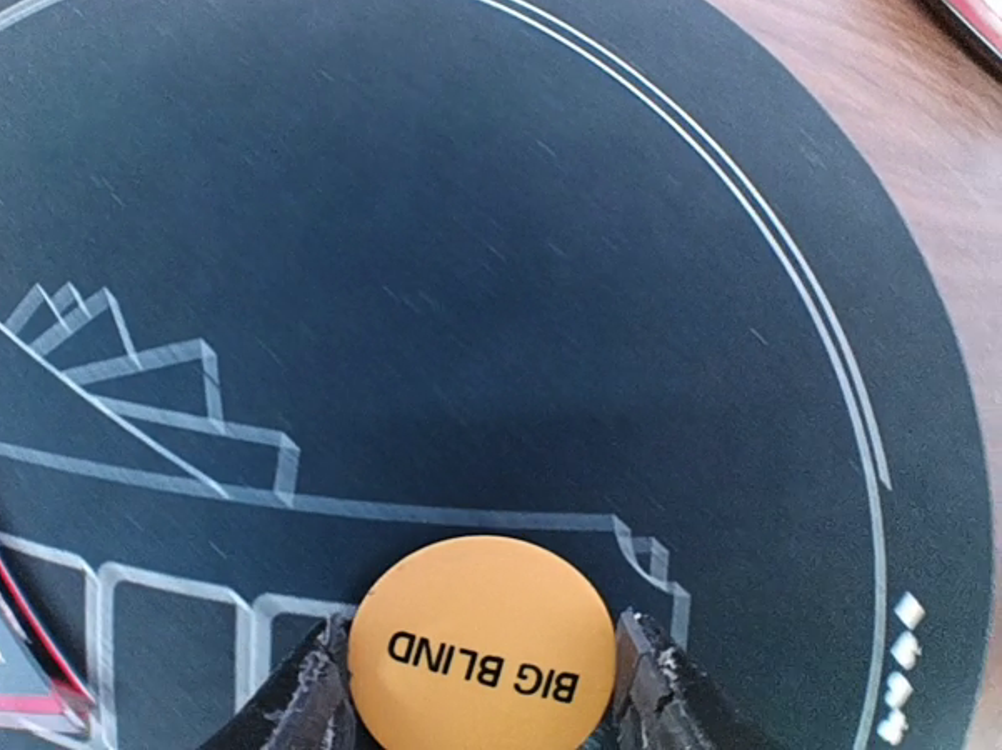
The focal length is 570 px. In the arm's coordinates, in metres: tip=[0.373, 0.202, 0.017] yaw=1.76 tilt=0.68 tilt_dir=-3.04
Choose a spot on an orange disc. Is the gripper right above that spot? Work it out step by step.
Orange disc: at (484, 640)
Going straight down, the gripper lands at: (486, 648)
Gap right in the picture ≈ -0.001 m
Gap up in the picture ≈ 0.003 m
Picture right, in the arm's axes = (cos(yaw), sin(yaw)) = (cos(1.76), sin(1.76)) = (-0.188, 0.982)
Picture up, in the arm's axes = (-sin(yaw), cos(yaw)) = (-0.982, -0.188)
Move = gap right * picture right + gap up * picture up = -0.001 * (-0.188, 0.982) + 0.003 * (-0.982, -0.188) = (-0.003, -0.002) m
Target = tip + move = (0.373, 0.202) + (-0.003, -0.002) = (0.370, 0.200) m
Length of the move = sqrt((-0.003)^2 + (-0.002)^2) = 0.004 m
Lined up (within 0.02 m)? 0.004 < 0.02, so yes
